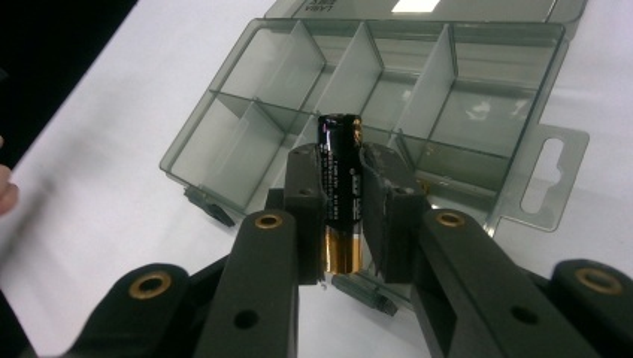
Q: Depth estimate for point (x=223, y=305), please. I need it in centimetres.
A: 5.2
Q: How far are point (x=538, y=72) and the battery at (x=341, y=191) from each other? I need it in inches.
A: 5.7
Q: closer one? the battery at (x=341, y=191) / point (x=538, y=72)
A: battery at (x=341, y=191)
